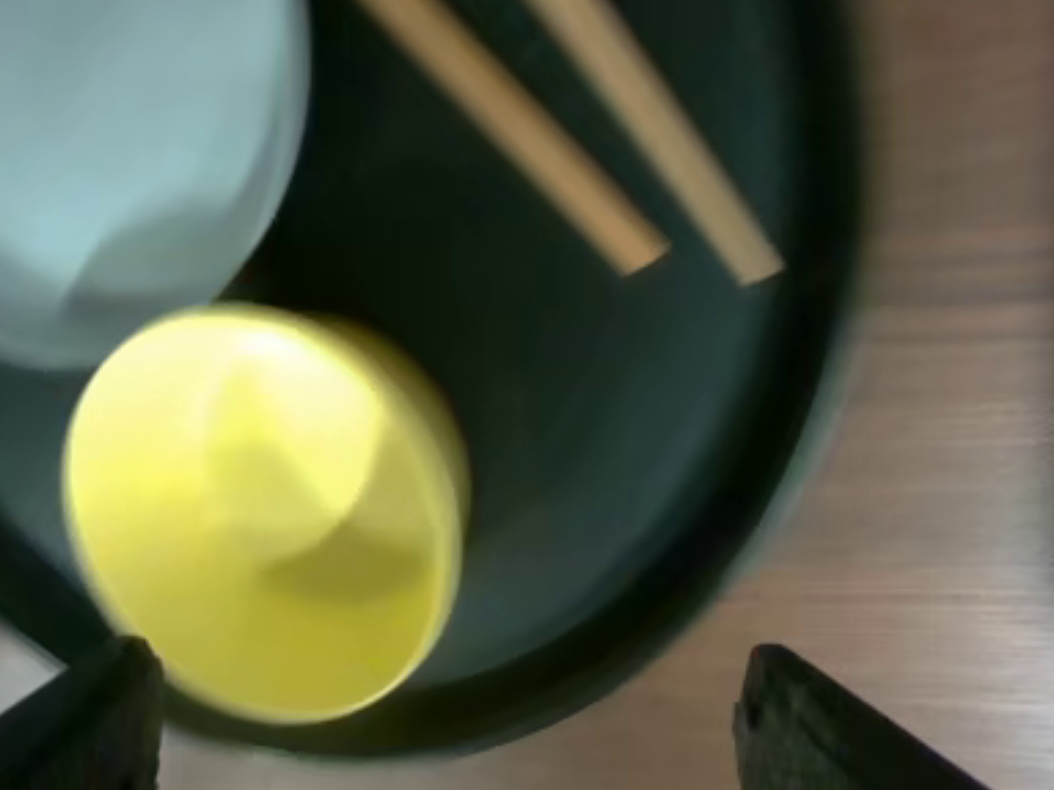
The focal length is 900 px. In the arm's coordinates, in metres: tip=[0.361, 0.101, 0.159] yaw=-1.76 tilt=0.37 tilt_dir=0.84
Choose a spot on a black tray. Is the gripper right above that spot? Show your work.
Black tray: at (631, 386)
Where the gripper would land: (633, 353)
Offset right in the picture ≈ 0.000 m
Offset up in the picture ≈ -0.009 m
Picture right, in the arm's axes = (cos(yaw), sin(yaw)) = (cos(-1.76), sin(-1.76)) = (-0.188, -0.982)
Picture up, in the arm's axes = (-sin(yaw), cos(yaw)) = (0.982, -0.188)
Move = offset right * picture right + offset up * picture up = 0.000 * (-0.188, -0.982) + (-0.009) * (0.982, -0.188) = (-0.009, 0.002) m
Target = tip + move = (0.361, 0.101) + (-0.009, 0.002) = (0.352, 0.103) m
Distance to move = sqrt((-0.009)^2 + 0.002^2) = 0.009 m
Lined up (within 0.02 m)? 0.009 < 0.02, so yes
